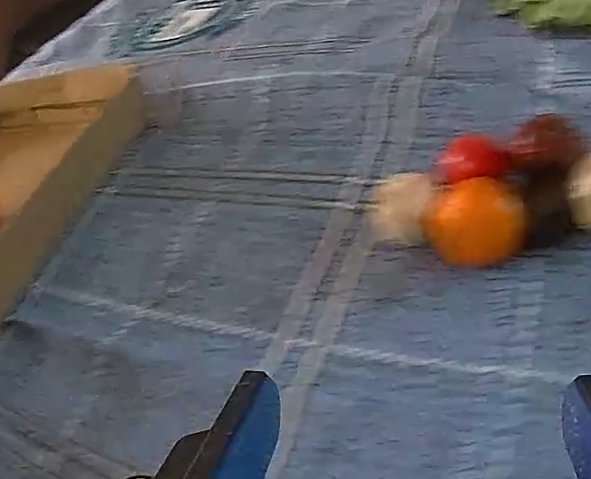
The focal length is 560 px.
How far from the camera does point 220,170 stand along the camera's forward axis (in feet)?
0.949

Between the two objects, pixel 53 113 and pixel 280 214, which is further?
pixel 53 113

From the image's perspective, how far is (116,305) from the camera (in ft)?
0.788

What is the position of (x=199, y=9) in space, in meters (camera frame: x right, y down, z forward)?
(-0.096, -0.209, 0.480)

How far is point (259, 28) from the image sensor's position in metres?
0.411

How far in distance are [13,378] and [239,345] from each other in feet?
0.372

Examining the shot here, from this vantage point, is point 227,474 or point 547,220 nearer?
point 227,474

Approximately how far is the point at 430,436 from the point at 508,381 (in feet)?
0.105

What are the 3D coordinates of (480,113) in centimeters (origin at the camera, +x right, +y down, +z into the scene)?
(8.9, -6.2, 25.7)

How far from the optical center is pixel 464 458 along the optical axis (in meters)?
0.153

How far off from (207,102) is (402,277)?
7.30 inches

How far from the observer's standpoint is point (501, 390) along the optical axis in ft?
0.542

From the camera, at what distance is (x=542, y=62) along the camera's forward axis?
0.905ft

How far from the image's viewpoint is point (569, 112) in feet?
0.796

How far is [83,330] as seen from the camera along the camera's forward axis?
0.770 ft

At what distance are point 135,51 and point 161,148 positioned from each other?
175 mm

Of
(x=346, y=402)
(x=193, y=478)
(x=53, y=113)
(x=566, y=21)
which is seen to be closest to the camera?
(x=193, y=478)

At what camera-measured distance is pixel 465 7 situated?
14.05 inches

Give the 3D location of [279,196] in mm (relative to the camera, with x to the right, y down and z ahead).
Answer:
(-8, -20, 262)

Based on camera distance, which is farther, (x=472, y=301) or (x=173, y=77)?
(x=173, y=77)

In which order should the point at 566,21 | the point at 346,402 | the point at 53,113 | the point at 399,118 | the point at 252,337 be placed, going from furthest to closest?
the point at 53,113, the point at 566,21, the point at 399,118, the point at 252,337, the point at 346,402

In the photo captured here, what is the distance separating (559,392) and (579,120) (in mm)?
144
